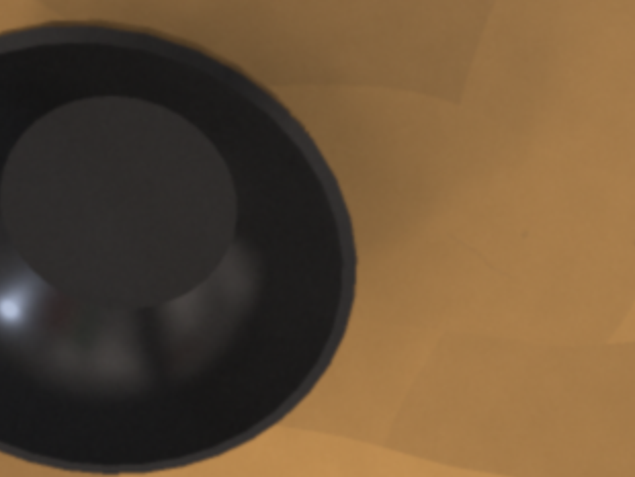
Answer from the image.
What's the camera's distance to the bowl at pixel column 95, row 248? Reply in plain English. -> Maybe 208 mm.
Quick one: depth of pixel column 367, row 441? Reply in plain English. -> It's 252 mm away.
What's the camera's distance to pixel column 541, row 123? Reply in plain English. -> Roughly 209 mm.
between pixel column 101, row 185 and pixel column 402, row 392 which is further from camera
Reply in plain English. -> Pixel column 402, row 392 is the farther one.
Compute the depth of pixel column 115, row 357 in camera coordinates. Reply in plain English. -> 214 mm or so.
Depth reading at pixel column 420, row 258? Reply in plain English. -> Somewhere near 224 mm.
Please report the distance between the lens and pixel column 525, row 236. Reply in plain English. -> Looks like 223 mm.
